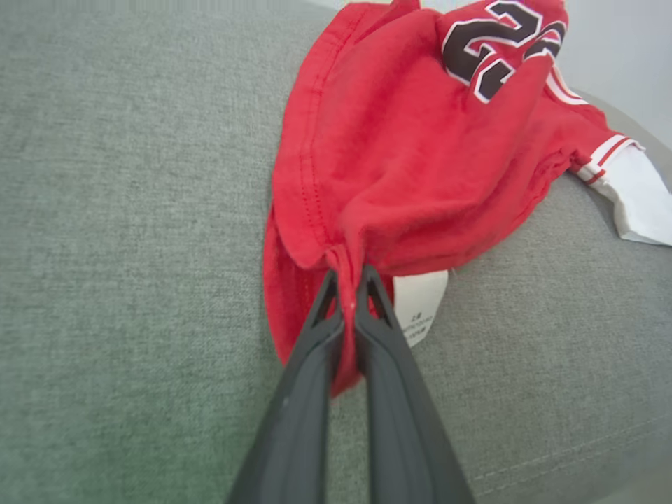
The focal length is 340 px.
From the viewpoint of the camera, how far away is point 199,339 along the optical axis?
0.103 m

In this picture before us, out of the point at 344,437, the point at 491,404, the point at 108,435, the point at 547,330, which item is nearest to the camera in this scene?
the point at 108,435

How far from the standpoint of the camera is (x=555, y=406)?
139 mm

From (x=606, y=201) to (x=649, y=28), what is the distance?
715 millimetres

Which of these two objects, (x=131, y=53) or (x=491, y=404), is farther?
(x=131, y=53)

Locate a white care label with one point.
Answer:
(418,309)

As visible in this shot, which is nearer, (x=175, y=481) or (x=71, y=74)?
(x=175, y=481)

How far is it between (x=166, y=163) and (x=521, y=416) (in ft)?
0.559

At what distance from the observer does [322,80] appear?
0.181 metres

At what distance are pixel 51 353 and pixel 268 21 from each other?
23.7 cm

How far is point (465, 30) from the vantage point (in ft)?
0.709

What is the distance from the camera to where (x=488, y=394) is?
131 mm

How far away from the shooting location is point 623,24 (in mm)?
606

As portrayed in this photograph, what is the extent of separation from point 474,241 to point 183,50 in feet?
0.577

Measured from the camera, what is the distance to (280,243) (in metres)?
0.127

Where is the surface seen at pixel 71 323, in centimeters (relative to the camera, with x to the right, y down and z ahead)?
(-7.4, 2.0, 9.5)

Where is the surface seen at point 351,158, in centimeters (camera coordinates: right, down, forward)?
(0.7, -4.2, 15.1)

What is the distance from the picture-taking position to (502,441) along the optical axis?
126mm
